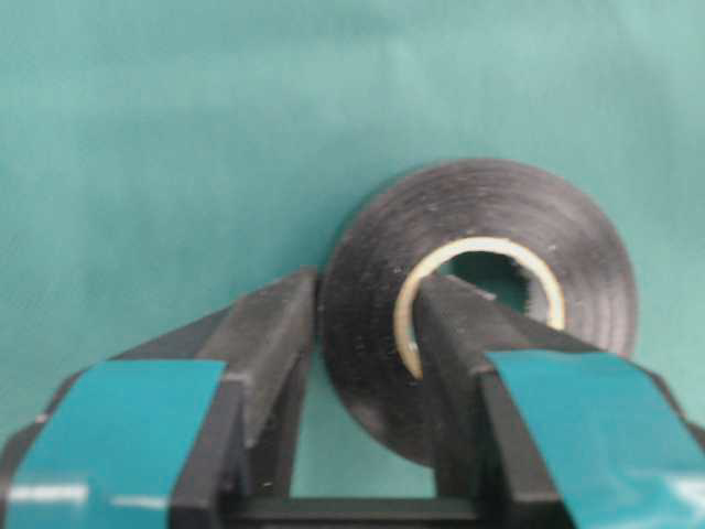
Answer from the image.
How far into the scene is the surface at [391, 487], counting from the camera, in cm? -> 18.2 centimetres
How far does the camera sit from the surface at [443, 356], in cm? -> 10.8 centimetres
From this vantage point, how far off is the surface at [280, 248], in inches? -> 6.6 inches
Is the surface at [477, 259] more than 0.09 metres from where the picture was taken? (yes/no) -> yes
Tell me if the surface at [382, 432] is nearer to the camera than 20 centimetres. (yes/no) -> yes
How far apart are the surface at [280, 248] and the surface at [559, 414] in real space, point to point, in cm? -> 10.1 centimetres
